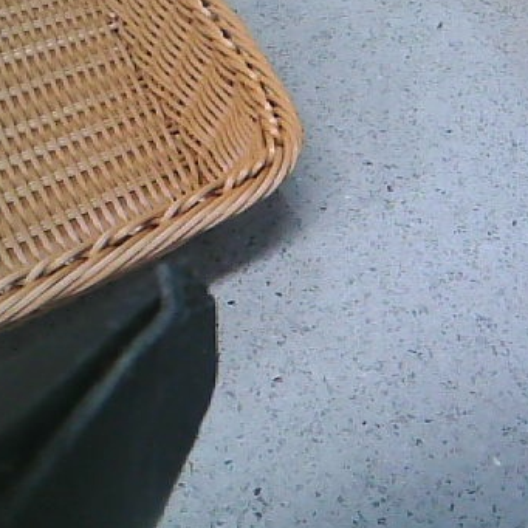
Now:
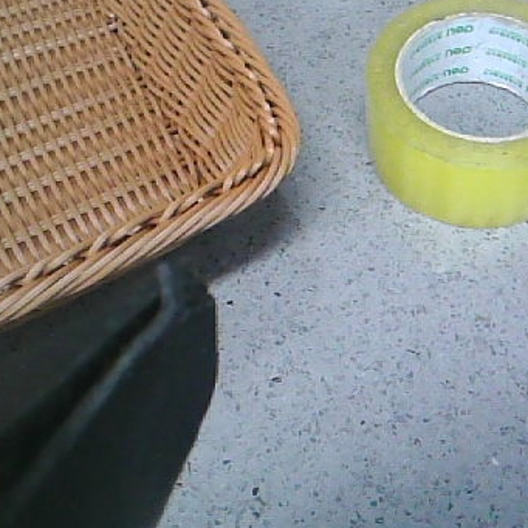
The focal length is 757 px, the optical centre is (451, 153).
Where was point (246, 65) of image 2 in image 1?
[248, 65]
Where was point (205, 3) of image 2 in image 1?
[206, 3]
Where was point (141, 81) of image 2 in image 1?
[142, 80]
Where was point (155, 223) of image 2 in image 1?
[157, 223]
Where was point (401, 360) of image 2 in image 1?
[403, 360]
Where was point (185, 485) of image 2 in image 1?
[186, 485]
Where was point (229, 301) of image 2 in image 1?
[231, 301]
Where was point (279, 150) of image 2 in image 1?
[280, 150]
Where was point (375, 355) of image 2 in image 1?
[376, 355]
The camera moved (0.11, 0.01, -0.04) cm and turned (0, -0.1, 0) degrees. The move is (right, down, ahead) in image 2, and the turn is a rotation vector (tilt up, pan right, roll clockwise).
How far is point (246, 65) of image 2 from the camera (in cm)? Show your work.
In image 1: (248, 65)
Lens distortion: small
Without the rotation = (248, 65) rotated by (0, 0.1, 0) degrees = (249, 65)
Disparity in x = 249 − 246 = 3 px, too small to triangulate
Depth by eye ≈ 31.9 cm
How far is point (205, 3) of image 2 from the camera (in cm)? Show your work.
In image 1: (206, 3)
Lens distortion: small
Without the rotation = (206, 3) rotated by (0, 0.1, 0) degrees = (207, 3)
Disparity in x = 207 − 205 = 2 px, too small to triangulate
Depth by eye ≈ 34.1 cm
